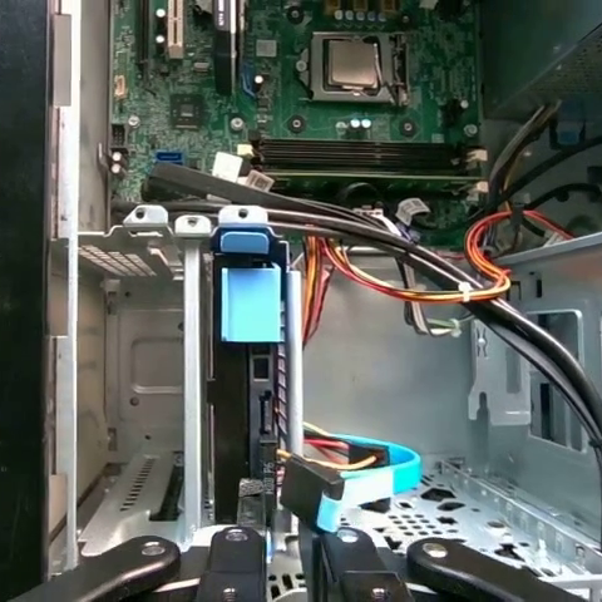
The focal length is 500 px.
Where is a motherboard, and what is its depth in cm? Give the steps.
Location: (336, 94)
Opposite edges: (112, 100), (478, 100)
Size in pixels = 478 - 112 = 366 px
Actual size ≈ 24.4 cm
Distance from the camera = focal length × actual size / size in pixels = 500 × 24.4 / 366 = 33.3 cm
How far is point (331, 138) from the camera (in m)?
0.322
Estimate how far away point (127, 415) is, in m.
0.318
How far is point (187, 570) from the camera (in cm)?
9.9
